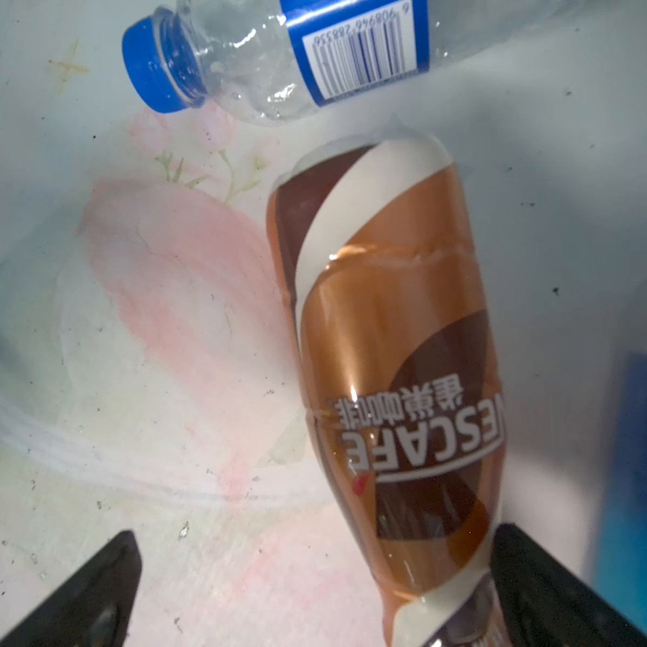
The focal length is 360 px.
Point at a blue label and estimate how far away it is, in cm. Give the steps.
Position in the image: (358, 41)
Opposite edges: (295, 52), (428, 52)
Size in the image = 428 - 295 = 133 px
Physical size ≈ 4.3 cm
Depth = focal length * physical size / size in the image = 360 * 4.3 / 133 = 11.6 cm
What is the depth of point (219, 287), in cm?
16.7
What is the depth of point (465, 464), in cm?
8.2
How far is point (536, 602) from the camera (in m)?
0.074
